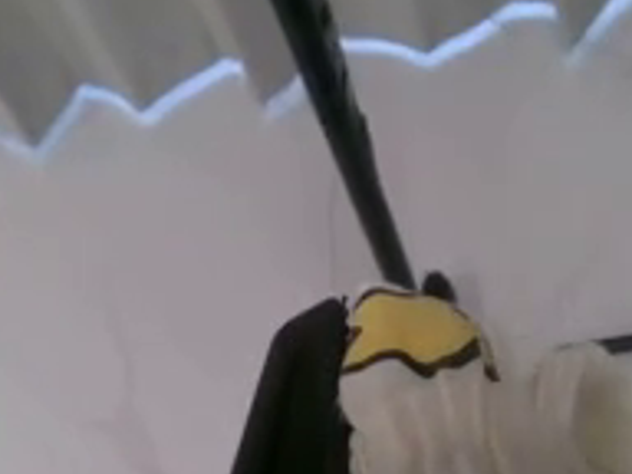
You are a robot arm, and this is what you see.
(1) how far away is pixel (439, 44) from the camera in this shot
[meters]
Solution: About 1.48 meters
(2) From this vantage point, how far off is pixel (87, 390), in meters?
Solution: About 1.32 meters
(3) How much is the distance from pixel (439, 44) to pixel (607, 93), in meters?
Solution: About 0.24 meters
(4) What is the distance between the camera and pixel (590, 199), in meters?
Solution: About 1.29 meters
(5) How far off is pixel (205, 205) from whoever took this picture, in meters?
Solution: About 1.43 meters
